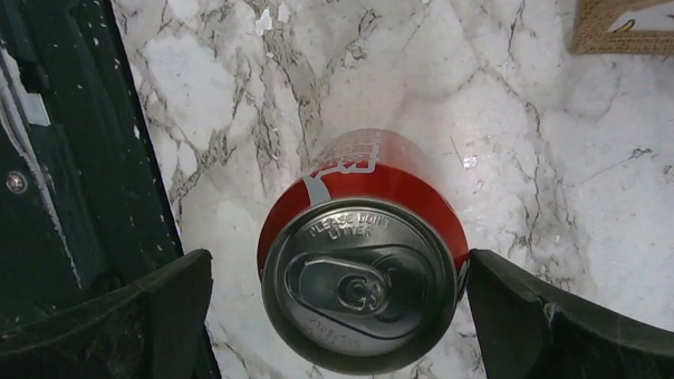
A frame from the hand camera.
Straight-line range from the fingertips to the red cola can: 34 mm.
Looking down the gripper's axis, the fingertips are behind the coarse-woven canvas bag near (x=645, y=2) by 64 mm.
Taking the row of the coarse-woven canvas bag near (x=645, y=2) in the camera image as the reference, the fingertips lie below it.
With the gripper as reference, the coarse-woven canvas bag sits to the right.
